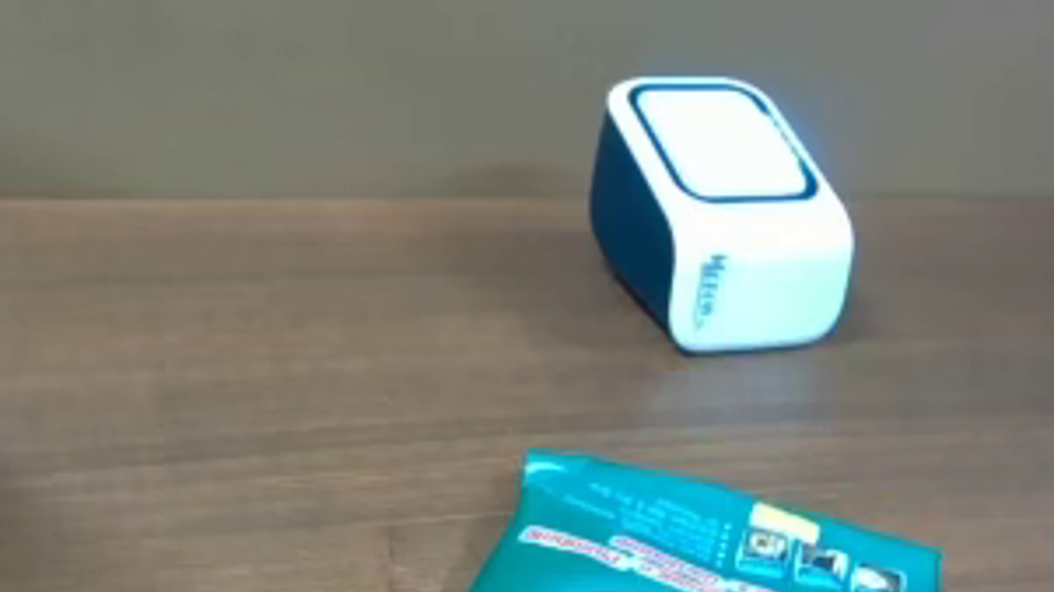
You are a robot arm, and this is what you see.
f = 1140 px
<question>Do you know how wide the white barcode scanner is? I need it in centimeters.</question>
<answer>11.3 cm</answer>
